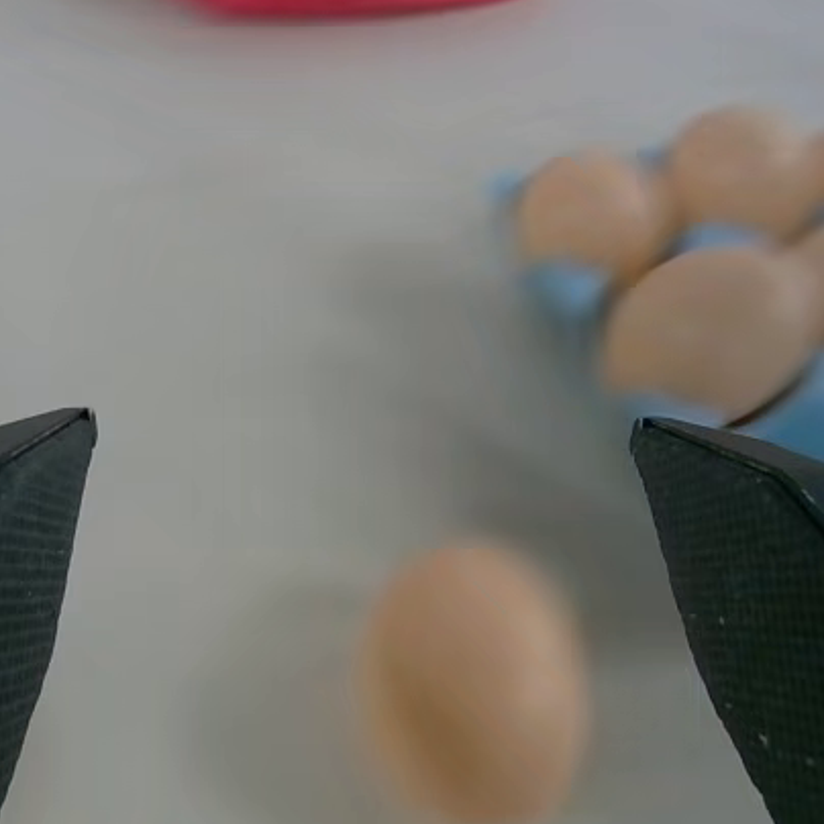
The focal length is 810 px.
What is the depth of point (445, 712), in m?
0.126
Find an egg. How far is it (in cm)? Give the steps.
Pixel: (721, 329)
Opposite edges: (693, 404), (735, 248)
Span in the image = √((735 - 693)² + (404 - 248)²) = 162 px
Physical span ≈ 3.6 cm
Depth = focal length · physical span / span in the image = 810 · 3.6 / 162 = 18.0 cm
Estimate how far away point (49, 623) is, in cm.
8.6
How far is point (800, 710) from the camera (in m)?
0.069
